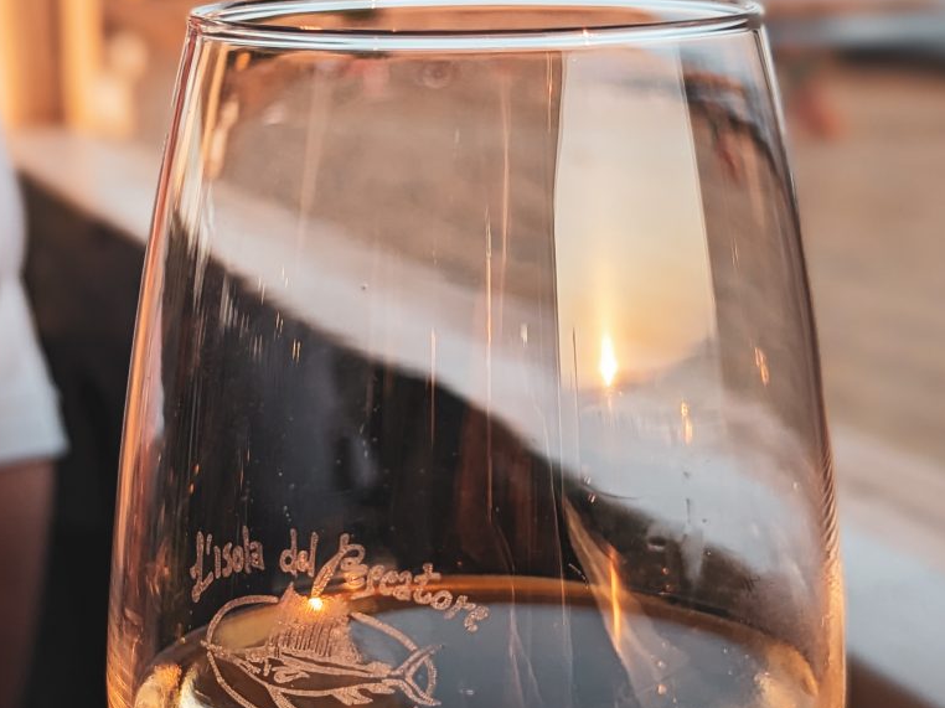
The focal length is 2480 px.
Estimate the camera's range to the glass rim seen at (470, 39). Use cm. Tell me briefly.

28.1 cm.

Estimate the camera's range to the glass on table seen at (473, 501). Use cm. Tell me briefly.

28.7 cm.

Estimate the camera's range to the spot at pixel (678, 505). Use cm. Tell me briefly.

29.0 cm.

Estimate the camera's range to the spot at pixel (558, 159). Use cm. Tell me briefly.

28.6 cm.

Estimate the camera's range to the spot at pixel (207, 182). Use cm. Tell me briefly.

29.8 cm.

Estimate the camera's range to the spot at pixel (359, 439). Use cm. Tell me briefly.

28.8 cm.

